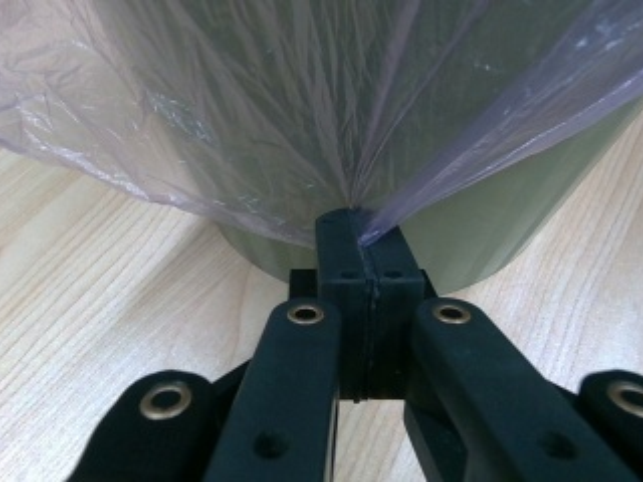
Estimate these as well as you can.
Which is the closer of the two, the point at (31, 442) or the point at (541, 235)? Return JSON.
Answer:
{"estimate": "point at (31, 442)"}
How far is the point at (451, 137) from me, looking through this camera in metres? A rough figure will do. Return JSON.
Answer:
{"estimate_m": 0.09}
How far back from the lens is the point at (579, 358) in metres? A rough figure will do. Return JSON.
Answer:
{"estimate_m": 0.15}
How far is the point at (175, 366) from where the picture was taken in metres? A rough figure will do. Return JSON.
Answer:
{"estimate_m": 0.15}
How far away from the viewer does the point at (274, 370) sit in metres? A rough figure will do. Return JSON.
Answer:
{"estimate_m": 0.06}
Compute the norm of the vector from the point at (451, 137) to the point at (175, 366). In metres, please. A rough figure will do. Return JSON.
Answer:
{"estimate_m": 0.12}
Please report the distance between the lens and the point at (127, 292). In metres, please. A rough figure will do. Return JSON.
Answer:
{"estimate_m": 0.17}
